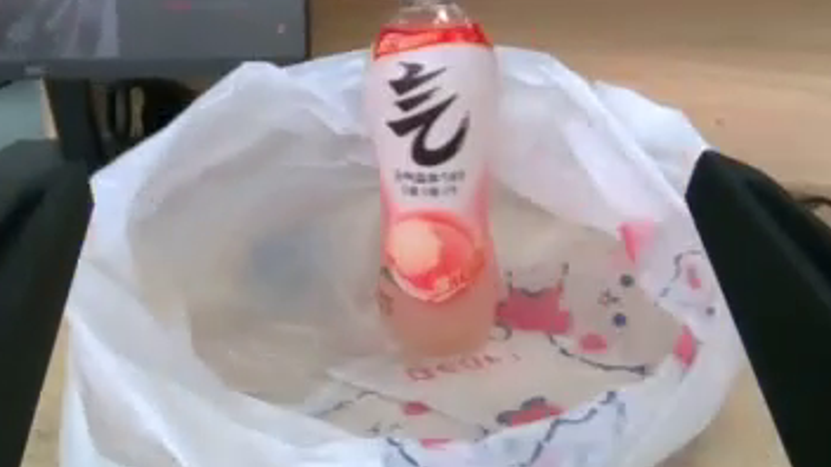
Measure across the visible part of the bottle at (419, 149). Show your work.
Actual size ≈ 5.6 cm
Opposite edges: (376, 149), (489, 149)
Size in pixels = 489 - 376 = 113 px
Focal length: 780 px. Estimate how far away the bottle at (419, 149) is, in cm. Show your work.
Distance = focal length × actual size / size in pixels = 780 × 5.6 / 113 = 38.7 cm
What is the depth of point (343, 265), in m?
0.487
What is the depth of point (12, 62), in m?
0.687
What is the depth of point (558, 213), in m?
0.447
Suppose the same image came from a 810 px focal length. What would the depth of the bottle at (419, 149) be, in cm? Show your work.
Distance = focal length × actual size / size in pixels = 810 × 5.6 / 113 = 40.1 cm
